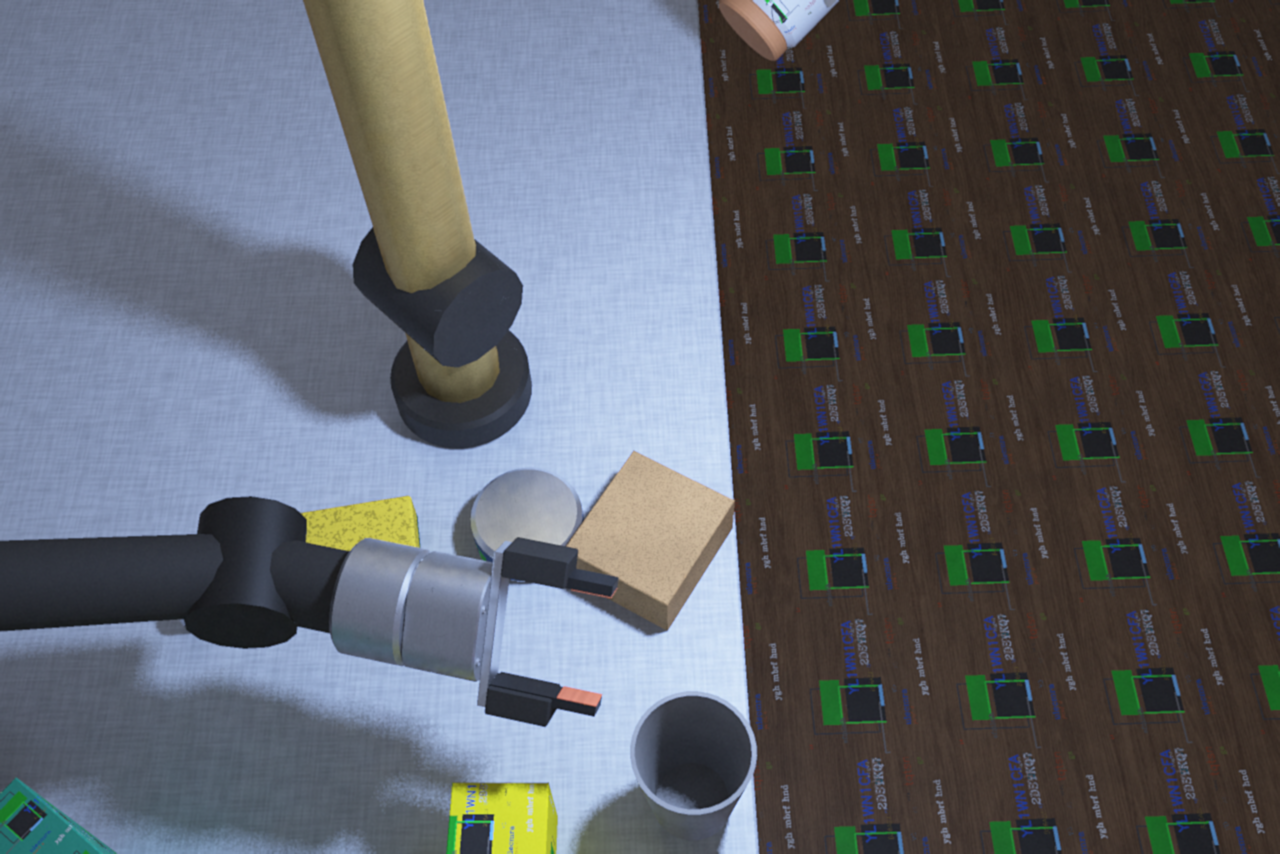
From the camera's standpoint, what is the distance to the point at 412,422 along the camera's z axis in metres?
1.067

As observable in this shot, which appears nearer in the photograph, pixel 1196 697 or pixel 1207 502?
pixel 1196 697

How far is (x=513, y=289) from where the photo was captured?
38.51 inches

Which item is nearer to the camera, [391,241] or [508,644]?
[391,241]

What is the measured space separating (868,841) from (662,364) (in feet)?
2.810

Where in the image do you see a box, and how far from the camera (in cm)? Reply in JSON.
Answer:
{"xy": [653, 537], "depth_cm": 98.0}

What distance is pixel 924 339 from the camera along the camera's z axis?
2.109 metres

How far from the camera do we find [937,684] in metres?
1.801

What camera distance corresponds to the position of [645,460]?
1016mm

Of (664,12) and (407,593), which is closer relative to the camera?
(407,593)

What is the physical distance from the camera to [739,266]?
7.213ft

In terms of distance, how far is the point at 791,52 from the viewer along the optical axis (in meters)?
2.468

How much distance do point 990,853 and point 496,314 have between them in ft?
3.546

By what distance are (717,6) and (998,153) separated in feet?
2.028

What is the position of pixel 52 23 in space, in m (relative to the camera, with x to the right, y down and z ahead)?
(-0.604, -0.415, 1.371)

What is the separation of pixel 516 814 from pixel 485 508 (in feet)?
0.824

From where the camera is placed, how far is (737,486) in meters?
1.974

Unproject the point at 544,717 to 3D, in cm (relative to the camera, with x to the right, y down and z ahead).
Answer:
(-5.8, 17.7, 81.1)
